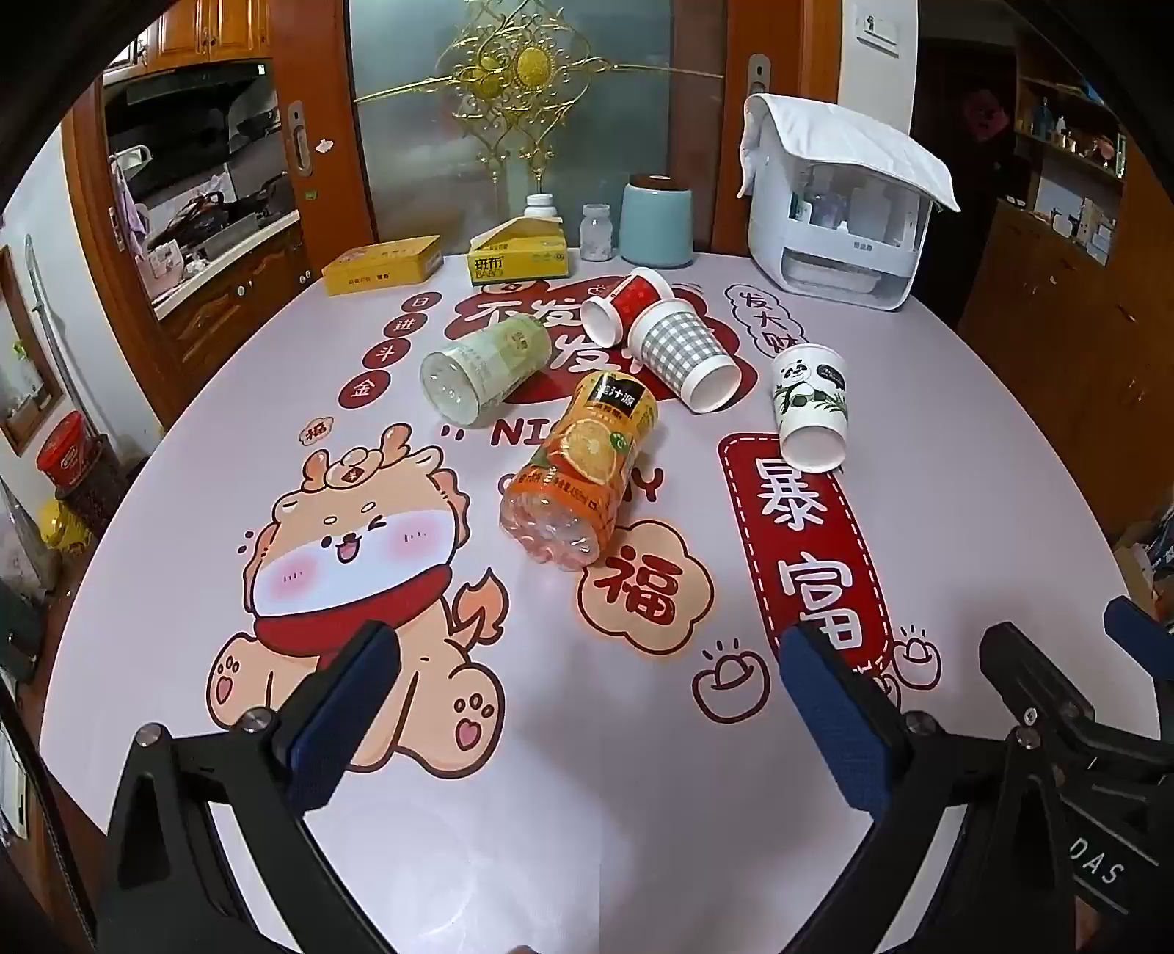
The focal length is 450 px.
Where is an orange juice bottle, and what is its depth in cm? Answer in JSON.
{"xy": [580, 469], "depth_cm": 24.1}
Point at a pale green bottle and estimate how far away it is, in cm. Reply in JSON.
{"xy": [483, 368], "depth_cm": 32.4}
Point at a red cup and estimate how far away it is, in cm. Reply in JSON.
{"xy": [624, 302], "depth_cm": 40.2}
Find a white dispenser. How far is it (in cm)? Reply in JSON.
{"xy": [836, 220], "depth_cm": 46.4}
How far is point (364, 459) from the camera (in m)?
0.337
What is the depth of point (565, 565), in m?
0.268
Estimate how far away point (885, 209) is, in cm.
44.2
